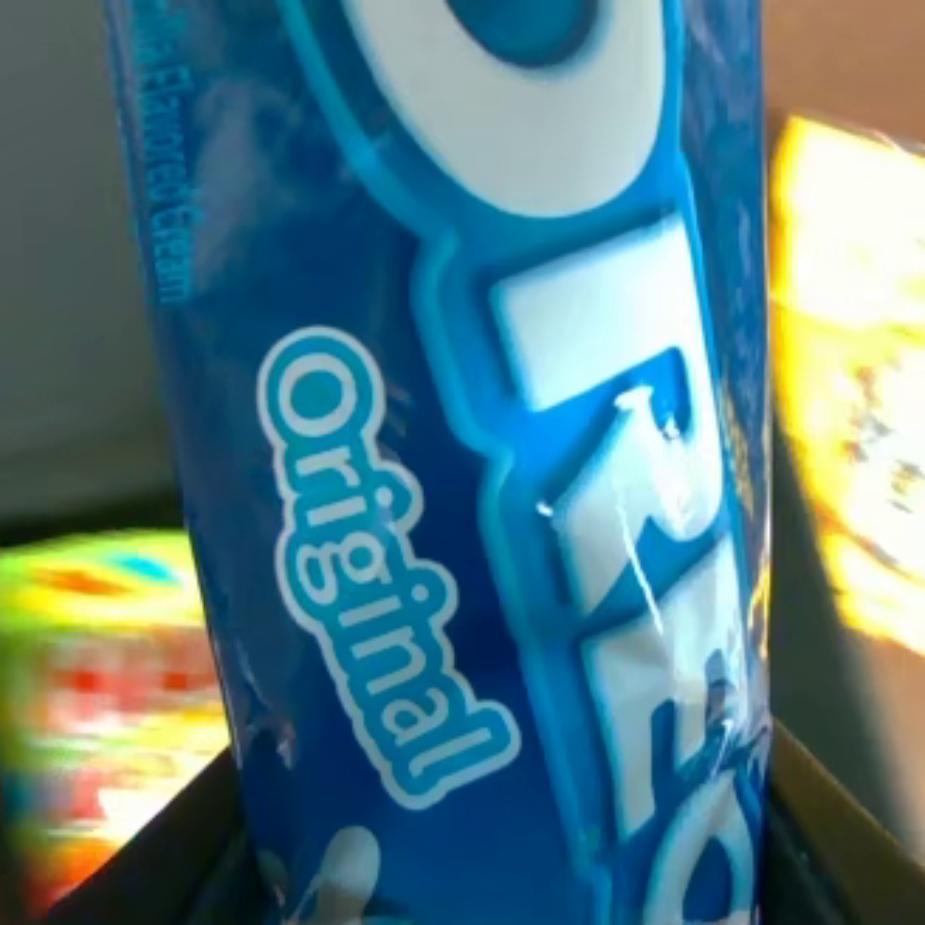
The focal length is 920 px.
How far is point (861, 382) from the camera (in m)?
0.28
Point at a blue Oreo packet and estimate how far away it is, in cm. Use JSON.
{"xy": [500, 435], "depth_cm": 5.5}
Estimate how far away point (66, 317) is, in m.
0.24
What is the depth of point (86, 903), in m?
0.06
